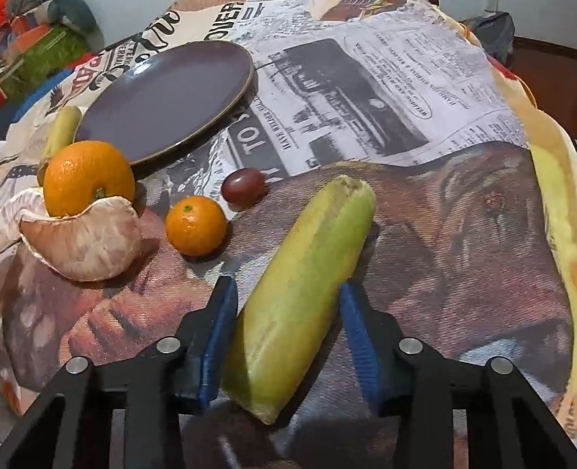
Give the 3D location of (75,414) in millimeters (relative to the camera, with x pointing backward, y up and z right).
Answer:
(-50, -42, -47)

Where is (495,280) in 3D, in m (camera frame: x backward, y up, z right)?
(-0.148, -0.028, 0.117)

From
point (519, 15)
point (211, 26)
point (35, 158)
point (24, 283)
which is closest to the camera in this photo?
point (24, 283)

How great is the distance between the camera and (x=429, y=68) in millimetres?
251

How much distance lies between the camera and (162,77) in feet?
0.974

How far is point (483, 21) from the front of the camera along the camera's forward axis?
3.084 feet

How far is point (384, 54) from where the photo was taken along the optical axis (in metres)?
0.264

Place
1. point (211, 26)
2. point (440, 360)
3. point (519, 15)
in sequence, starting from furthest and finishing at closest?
point (519, 15), point (211, 26), point (440, 360)

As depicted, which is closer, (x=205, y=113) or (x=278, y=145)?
(x=278, y=145)

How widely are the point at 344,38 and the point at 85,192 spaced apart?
0.927 ft

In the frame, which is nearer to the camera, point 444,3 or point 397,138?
point 397,138

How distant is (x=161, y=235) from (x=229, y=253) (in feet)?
0.163

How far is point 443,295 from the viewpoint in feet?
0.489

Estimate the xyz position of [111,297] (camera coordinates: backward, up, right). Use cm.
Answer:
(-16.1, -3.9, -10.3)

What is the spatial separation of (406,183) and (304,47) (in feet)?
0.613

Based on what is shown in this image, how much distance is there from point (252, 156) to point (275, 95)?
7.4 centimetres

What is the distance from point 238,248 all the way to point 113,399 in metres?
0.111

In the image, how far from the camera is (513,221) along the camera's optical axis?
0.163m

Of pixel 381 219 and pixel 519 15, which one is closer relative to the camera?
pixel 381 219

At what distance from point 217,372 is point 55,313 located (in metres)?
0.153

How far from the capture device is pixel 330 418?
11.6 centimetres

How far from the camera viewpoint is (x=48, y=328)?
15.1 centimetres

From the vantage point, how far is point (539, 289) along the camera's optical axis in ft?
0.457
